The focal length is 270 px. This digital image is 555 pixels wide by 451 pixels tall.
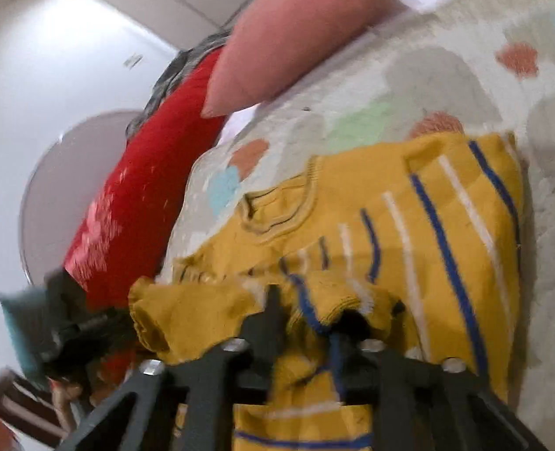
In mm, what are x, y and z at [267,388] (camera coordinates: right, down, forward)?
(-4, 46, 66)

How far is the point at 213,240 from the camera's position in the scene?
1.211 feet

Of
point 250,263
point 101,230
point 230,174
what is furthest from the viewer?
point 101,230

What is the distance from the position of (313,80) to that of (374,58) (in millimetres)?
127

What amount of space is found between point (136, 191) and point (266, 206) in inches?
15.34

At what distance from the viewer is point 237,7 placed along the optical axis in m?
1.50

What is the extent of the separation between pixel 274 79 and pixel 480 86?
1.138 ft

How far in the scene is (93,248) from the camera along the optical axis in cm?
49.2

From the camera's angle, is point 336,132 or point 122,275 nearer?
point 336,132

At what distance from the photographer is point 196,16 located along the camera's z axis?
1582 mm

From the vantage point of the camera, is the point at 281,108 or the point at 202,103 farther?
the point at 202,103

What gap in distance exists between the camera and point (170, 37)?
1.76 m

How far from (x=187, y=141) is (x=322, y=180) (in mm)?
517

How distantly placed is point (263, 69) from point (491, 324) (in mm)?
462

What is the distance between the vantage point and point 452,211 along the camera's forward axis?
0.388 feet

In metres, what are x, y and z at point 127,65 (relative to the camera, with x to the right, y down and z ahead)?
(-1.172, -1.194, 1.547)

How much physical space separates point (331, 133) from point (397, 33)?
18.0 centimetres

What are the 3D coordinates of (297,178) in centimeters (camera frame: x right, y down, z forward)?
(2.0, -4.8, 27.6)

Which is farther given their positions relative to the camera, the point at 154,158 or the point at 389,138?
the point at 154,158

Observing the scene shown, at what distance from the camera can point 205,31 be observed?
67.63 inches

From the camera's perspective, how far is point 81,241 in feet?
1.64

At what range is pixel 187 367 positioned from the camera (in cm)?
7.0

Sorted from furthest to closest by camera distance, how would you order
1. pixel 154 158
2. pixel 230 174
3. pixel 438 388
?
pixel 154 158
pixel 230 174
pixel 438 388
